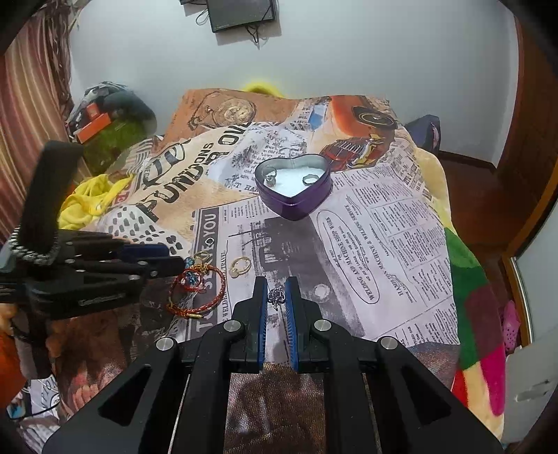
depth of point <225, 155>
350mm
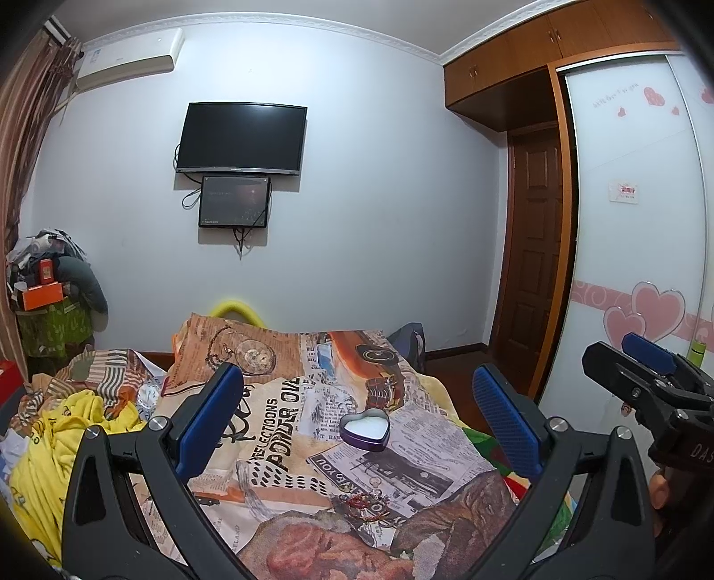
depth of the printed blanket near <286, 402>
541mm
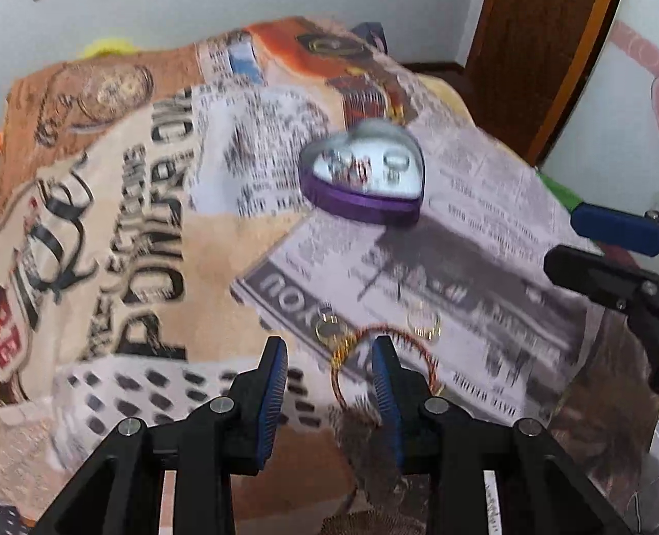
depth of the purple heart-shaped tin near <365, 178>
229mm
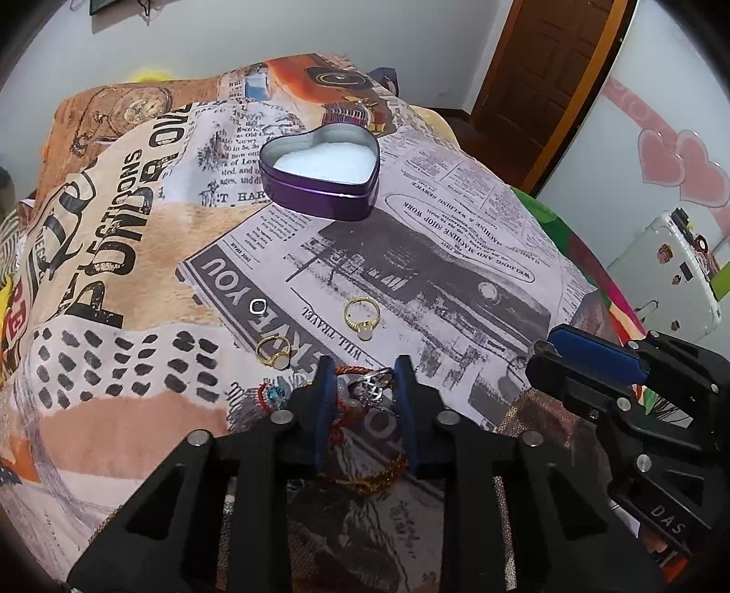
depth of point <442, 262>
184mm
